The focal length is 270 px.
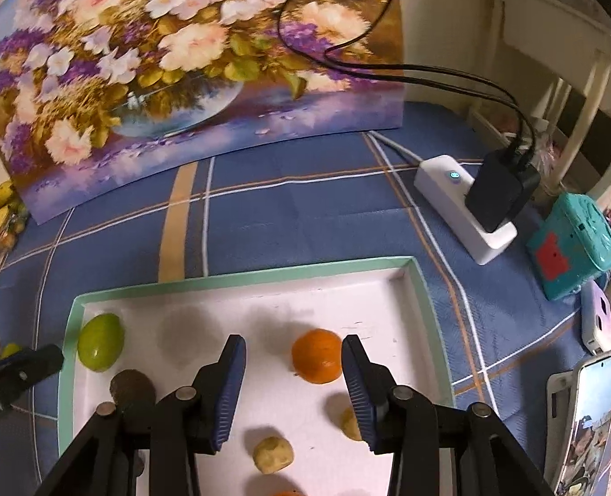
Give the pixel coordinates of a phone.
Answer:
(586, 416)

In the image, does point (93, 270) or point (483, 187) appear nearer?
point (483, 187)

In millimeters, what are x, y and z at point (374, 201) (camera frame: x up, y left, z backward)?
(46, -67, -258)

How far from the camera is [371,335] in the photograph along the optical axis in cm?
18.4

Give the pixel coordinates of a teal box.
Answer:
(573, 247)

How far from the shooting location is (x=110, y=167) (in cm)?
28.2

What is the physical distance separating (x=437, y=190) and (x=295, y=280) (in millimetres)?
163

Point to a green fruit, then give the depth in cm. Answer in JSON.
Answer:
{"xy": [100, 341], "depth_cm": 15.6}

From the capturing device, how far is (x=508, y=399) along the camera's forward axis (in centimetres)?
14.6

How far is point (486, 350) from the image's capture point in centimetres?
17.0

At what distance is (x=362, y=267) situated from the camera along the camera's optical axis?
0.632 feet

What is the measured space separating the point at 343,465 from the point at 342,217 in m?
0.202

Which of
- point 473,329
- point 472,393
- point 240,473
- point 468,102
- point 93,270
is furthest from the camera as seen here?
point 468,102

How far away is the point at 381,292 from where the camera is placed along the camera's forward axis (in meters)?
0.201

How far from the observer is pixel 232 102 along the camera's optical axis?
27.2cm

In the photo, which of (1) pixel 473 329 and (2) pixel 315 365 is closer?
(2) pixel 315 365

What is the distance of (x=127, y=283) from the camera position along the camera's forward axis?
21.3 centimetres

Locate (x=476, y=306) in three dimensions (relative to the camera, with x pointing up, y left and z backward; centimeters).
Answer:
(-4.4, -14.1, -18.9)

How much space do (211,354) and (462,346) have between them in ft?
0.623

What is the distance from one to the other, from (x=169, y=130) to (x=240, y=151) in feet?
0.306
